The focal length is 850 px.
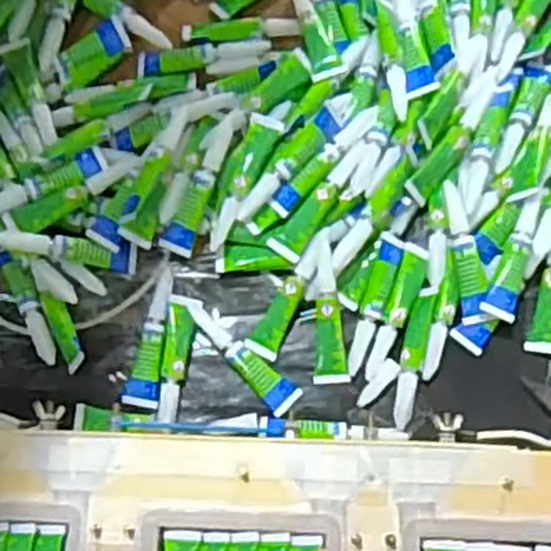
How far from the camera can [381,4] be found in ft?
1.704

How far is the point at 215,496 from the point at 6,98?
0.278m

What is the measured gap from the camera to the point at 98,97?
0.528 metres

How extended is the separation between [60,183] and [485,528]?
30.5 cm

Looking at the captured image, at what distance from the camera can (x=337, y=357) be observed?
1.596 feet

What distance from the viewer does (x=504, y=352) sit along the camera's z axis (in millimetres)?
489

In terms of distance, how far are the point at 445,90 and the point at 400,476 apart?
224 millimetres

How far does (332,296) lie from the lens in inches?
19.22

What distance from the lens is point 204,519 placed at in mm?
434

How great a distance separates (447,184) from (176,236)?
0.159m

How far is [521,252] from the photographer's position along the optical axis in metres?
0.487

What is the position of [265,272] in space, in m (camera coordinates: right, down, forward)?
(-0.006, -0.001, 0.504)

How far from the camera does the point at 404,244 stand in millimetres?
499

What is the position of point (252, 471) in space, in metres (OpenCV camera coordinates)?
(-0.012, 0.104, 0.438)

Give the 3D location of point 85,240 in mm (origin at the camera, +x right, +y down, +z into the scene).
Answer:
(-111, -20, 492)

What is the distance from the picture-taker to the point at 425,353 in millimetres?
484
